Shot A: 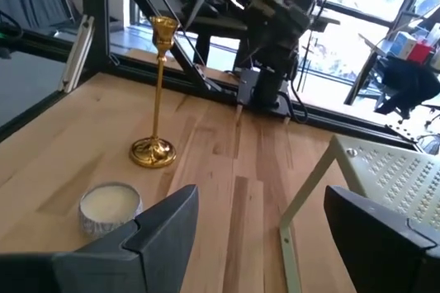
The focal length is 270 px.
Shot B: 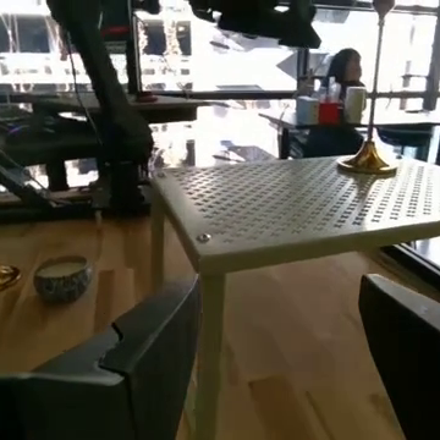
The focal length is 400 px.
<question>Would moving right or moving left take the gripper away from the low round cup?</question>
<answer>right</answer>
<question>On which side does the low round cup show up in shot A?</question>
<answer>left</answer>
